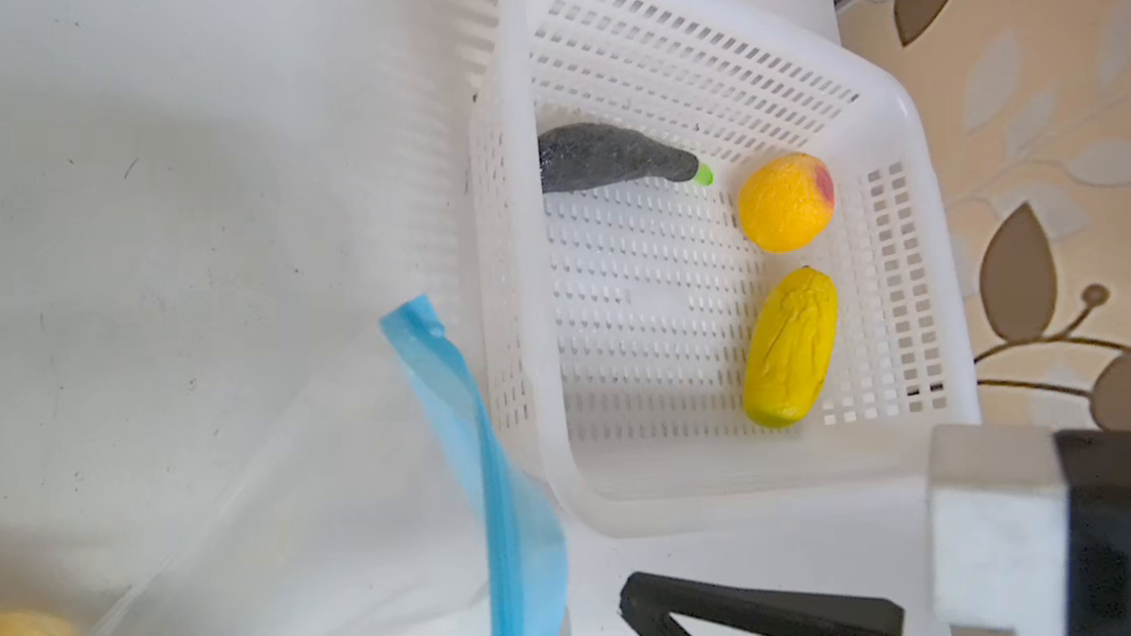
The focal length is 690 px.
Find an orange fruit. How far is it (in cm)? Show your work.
Pixel: (789, 189)
Edges: (762, 167), (813, 239)
Span in pixels = √((813 − 762)² + (239 − 167)²) = 88 px
Real span ≈ 5.9 cm
Depth = focal length × real span / span in pixels = 690 × 5.9 / 88 = 46.3 cm
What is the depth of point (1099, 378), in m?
0.547
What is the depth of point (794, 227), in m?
0.476
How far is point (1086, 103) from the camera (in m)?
0.554
